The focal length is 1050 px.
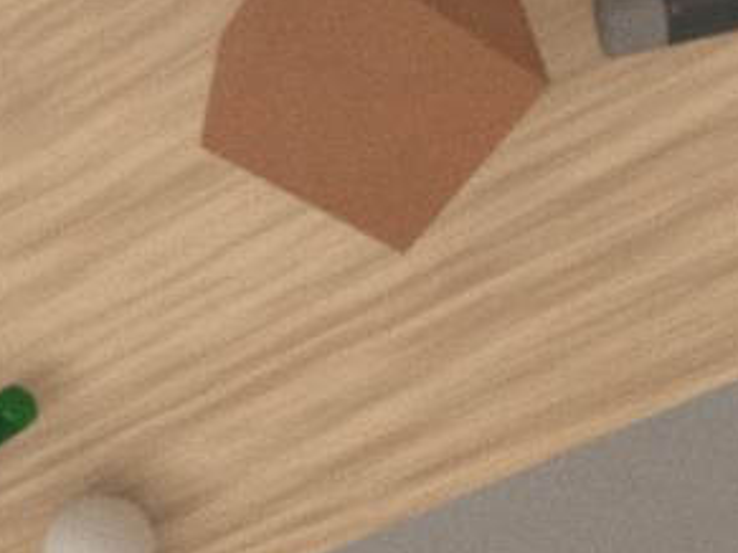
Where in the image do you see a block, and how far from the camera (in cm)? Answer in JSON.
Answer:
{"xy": [371, 64], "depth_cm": 17.7}

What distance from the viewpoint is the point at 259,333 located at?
27.2 centimetres

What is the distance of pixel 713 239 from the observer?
0.844 ft

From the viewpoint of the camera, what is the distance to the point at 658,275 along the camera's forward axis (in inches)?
10.39

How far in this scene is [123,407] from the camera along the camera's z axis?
286mm

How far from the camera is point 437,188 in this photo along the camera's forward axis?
0.632ft

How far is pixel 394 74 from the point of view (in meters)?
0.18

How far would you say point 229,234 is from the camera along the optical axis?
0.25 m

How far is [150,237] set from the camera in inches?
9.91
